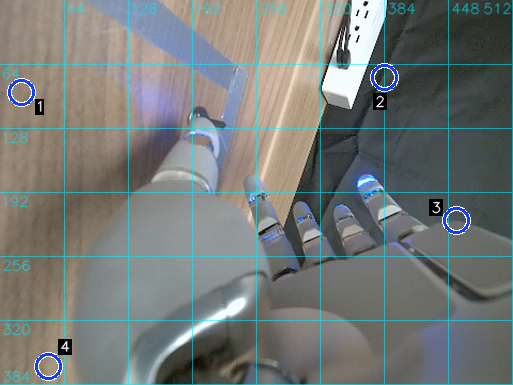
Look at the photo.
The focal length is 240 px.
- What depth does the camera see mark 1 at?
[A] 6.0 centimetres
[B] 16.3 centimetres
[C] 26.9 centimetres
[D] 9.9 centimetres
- D
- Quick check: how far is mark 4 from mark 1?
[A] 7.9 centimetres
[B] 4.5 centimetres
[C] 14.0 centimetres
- C
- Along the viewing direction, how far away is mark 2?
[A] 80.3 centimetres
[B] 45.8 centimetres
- B
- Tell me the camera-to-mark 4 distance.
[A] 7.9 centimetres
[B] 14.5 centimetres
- B
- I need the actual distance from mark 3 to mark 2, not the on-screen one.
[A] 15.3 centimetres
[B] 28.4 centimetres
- B
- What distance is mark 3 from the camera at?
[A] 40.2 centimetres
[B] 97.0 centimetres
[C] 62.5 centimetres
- A
